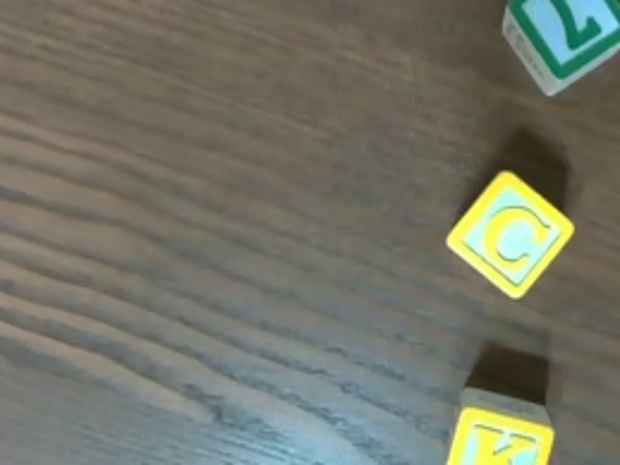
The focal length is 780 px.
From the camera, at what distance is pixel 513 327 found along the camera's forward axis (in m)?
0.26

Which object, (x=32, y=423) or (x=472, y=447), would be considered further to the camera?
(x=32, y=423)

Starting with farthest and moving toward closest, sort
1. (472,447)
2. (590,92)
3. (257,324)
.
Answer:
1. (257,324)
2. (590,92)
3. (472,447)

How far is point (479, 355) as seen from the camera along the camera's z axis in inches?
10.48

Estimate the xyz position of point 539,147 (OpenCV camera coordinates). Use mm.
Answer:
(80, -30, 262)

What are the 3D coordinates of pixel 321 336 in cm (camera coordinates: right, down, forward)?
(0.5, 3.6, 27.7)

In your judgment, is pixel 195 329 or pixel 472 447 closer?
pixel 472 447

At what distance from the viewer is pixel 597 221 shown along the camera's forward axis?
0.26 metres

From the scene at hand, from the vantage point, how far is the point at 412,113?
271 millimetres

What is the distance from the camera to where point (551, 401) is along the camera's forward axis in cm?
26.1

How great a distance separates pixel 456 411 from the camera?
268 mm

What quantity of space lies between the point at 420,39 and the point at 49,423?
7.28 inches

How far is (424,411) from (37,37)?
186 millimetres

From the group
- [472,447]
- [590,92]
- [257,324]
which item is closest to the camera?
[472,447]

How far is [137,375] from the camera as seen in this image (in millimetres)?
289

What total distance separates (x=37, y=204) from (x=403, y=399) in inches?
5.63

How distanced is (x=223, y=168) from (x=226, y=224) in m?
0.02

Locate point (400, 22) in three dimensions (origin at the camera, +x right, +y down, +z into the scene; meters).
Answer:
(0.032, -0.073, 0.272)

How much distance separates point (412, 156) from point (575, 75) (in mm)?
63

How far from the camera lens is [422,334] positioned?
0.886 feet

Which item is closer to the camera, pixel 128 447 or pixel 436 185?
pixel 436 185

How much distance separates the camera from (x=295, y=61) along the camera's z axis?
0.28 meters

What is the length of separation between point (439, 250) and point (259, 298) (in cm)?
6.4
